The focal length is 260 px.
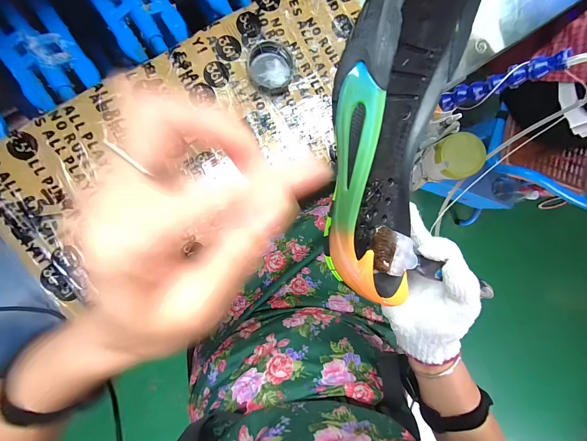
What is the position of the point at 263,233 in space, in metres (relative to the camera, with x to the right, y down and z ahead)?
(-0.012, 0.005, 0.108)

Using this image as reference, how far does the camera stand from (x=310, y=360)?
12.85 inches

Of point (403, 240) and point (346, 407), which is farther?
point (346, 407)

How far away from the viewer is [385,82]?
142mm

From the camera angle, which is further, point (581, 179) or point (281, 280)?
point (581, 179)

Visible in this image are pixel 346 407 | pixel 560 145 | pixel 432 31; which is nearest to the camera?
pixel 432 31

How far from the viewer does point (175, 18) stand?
37.8 cm

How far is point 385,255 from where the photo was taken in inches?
8.17

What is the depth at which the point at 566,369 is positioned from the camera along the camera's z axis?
1410 mm

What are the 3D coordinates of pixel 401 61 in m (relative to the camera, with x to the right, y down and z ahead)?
(0.074, -0.108, 0.178)

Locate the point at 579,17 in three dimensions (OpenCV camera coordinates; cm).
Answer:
(57.3, -40.6, 52.4)

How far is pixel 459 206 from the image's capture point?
119.1 cm

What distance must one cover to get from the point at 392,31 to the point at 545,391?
207.0 cm

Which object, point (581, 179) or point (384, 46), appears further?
point (581, 179)

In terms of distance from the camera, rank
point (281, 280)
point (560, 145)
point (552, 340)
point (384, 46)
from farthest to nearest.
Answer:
point (552, 340), point (560, 145), point (281, 280), point (384, 46)

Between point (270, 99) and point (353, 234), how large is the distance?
26.0cm

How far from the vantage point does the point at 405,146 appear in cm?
20.6

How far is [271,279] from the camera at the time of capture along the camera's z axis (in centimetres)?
43.9

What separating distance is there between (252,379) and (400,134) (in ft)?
1.018

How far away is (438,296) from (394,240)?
10.1cm

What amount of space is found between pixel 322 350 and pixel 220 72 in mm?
392

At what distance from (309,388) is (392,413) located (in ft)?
0.362

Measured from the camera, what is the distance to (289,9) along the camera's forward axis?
364 mm
